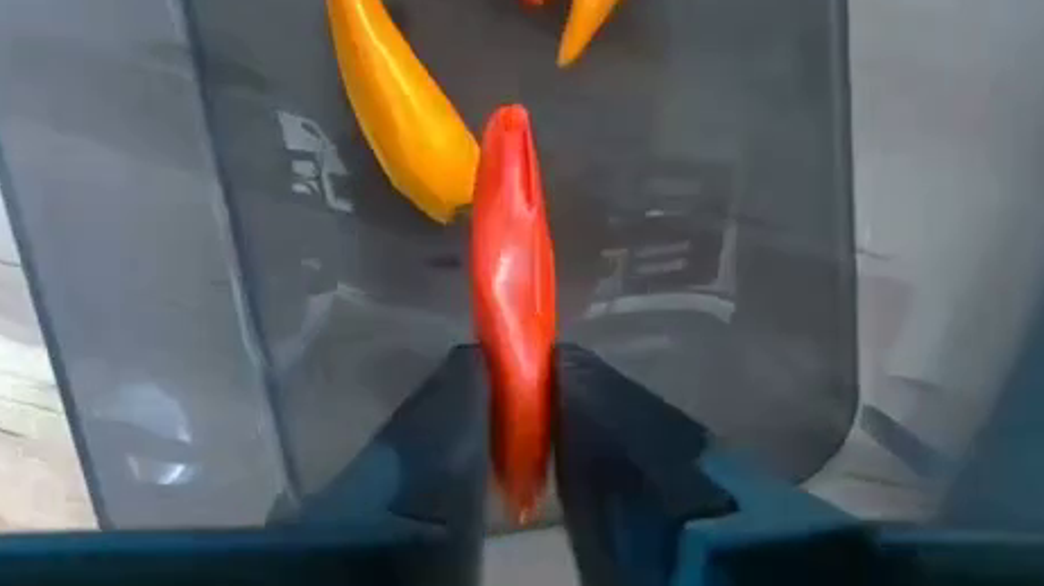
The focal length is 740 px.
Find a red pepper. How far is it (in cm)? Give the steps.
Pixel: (515, 270)
Edge pixels: (475, 314), (554, 311)
Size in the image = √((554 - 475)² + (314 - 311)²) = 79 px
True size ≈ 1.1 cm
Depth = focal length · true size / size in the image = 740 · 1.1 / 79 = 10.3 cm
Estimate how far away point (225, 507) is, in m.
0.155
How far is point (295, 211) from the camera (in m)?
0.142
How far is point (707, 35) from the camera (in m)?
0.137
